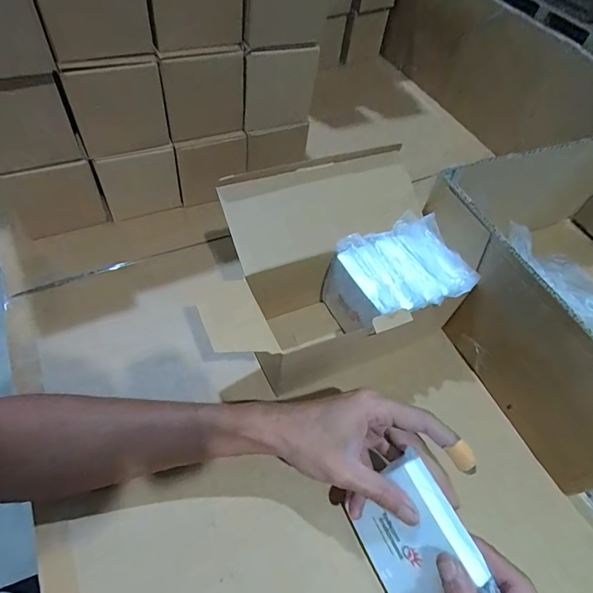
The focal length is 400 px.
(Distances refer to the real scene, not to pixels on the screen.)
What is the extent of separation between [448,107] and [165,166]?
1.985 feet

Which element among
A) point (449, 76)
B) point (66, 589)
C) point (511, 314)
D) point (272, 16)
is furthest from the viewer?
point (449, 76)

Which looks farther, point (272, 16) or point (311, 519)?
point (272, 16)

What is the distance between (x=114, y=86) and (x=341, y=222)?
273 mm

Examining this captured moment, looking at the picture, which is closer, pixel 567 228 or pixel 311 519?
pixel 311 519

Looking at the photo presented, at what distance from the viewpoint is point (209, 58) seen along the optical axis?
16.92 inches

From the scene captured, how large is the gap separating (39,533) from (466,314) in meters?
0.44

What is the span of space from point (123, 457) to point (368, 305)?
0.25 m

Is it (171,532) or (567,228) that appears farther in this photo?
(567,228)

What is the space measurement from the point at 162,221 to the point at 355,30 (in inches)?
23.52

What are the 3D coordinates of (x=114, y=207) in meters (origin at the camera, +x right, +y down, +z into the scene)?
(-0.231, -0.114, 0.509)

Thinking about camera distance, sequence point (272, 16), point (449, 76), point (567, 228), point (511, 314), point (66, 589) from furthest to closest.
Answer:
point (449, 76) → point (567, 228) → point (272, 16) → point (511, 314) → point (66, 589)

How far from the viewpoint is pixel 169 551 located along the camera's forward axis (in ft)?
1.10

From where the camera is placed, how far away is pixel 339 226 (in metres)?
0.46

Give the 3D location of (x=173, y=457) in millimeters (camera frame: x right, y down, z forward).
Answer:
(-101, 132, 327)

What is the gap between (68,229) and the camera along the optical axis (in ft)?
1.62

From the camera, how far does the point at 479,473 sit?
40.7 centimetres

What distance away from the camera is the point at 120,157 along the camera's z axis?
18.26 inches

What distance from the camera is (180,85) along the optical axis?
0.44 m

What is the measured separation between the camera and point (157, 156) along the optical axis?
47.9cm

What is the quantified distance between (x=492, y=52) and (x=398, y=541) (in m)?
0.74

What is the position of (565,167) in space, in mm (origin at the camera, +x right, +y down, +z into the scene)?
(334, -160, 496)

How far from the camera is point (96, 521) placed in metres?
0.33
